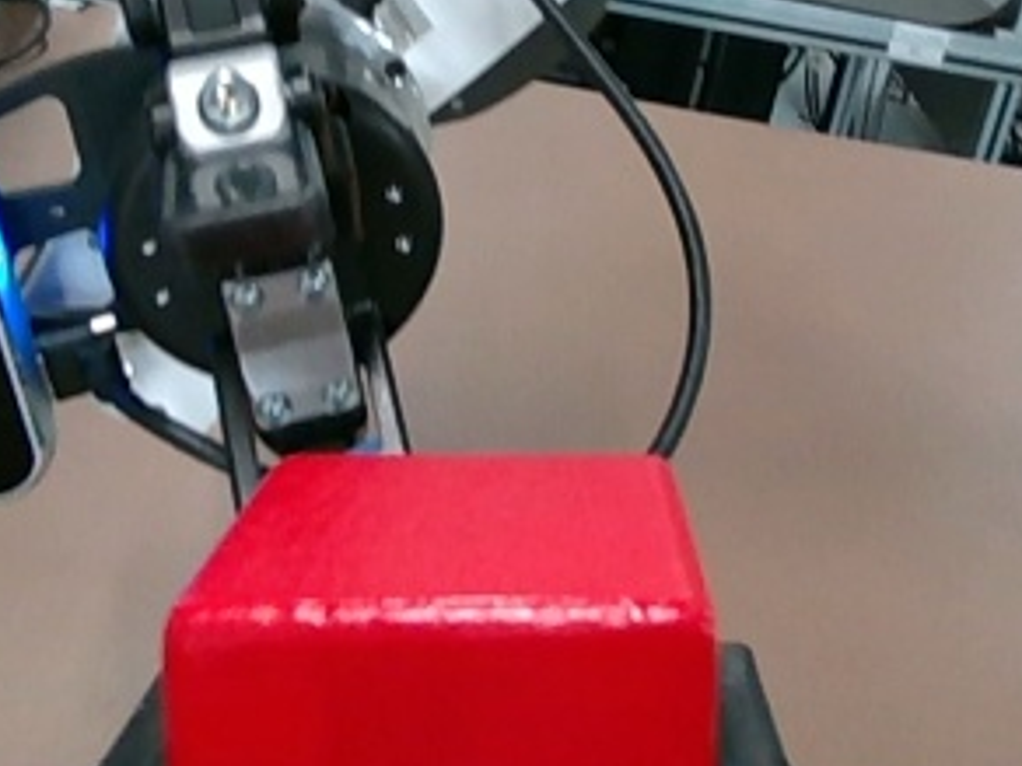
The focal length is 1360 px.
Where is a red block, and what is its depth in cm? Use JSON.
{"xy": [439, 666], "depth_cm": 12.1}
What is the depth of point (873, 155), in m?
1.32
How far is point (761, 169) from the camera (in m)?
1.21
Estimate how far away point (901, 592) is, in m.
0.65
